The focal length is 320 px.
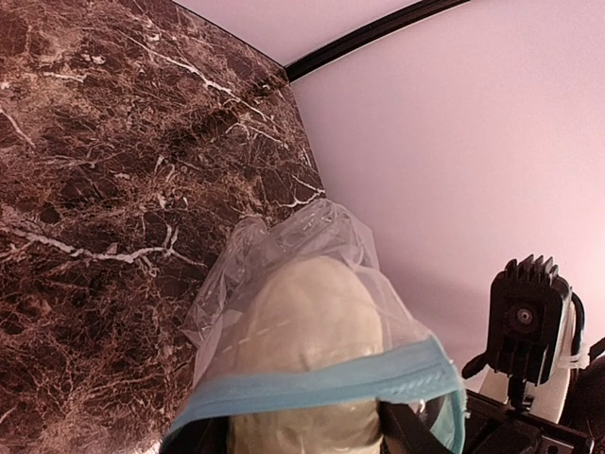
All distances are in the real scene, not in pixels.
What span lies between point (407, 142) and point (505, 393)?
22.58 inches

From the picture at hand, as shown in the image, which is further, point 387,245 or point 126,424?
point 387,245

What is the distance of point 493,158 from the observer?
53.6cm

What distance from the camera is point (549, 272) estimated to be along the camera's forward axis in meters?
0.10

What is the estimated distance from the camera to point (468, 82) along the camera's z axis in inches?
21.61

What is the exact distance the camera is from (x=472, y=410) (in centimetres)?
12.4

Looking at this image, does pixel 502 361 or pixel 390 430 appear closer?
pixel 390 430

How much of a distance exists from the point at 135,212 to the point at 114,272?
0.195ft

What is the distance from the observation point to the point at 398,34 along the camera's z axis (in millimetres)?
613

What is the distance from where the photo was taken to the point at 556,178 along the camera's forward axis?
472 mm

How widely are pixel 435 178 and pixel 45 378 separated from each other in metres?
0.66

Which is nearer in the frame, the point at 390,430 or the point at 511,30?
the point at 390,430

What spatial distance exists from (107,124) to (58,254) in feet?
0.43

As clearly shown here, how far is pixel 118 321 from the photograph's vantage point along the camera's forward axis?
218 mm

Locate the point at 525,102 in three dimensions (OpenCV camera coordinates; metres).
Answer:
(0.454, -0.247, 0.493)

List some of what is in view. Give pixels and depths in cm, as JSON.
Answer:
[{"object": "cream-white food", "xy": [307, 317], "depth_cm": 7.6}]

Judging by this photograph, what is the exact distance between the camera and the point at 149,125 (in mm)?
300

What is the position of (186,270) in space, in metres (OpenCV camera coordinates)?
(-0.102, 0.039, 0.293)
